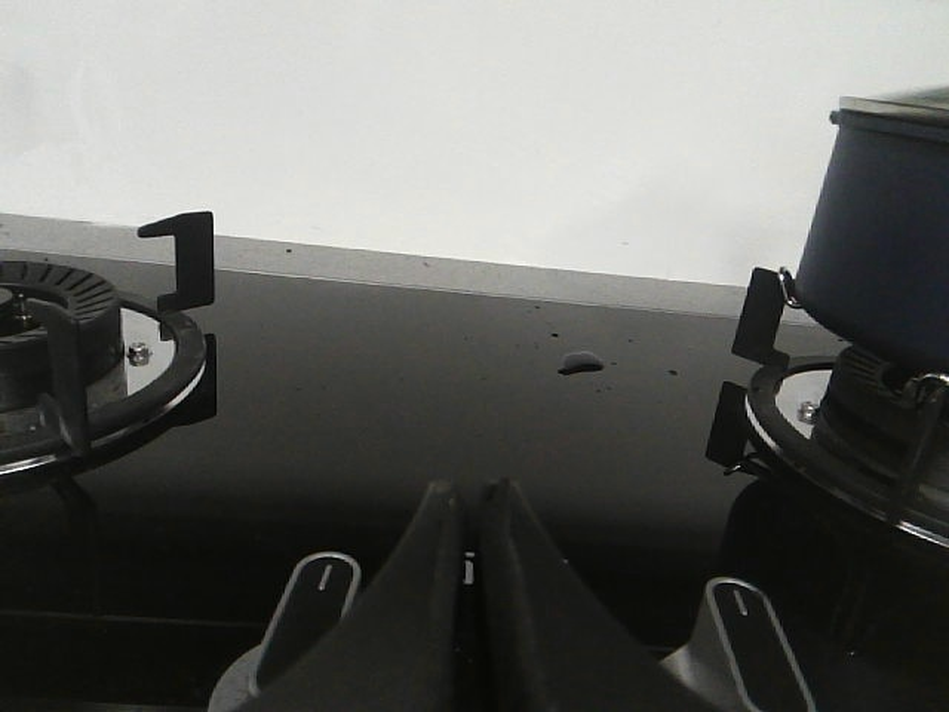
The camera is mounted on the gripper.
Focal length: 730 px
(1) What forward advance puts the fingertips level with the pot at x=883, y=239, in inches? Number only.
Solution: 6.8
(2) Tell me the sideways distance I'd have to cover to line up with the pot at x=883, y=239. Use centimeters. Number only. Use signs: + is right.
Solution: 15.6
